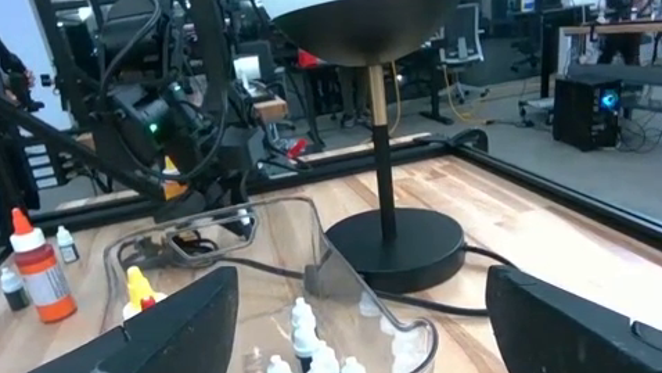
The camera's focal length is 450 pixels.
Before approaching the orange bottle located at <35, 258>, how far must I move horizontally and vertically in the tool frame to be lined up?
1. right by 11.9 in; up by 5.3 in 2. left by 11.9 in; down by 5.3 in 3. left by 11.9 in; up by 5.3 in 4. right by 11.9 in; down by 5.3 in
2
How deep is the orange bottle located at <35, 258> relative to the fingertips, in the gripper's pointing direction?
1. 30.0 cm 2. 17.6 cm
1
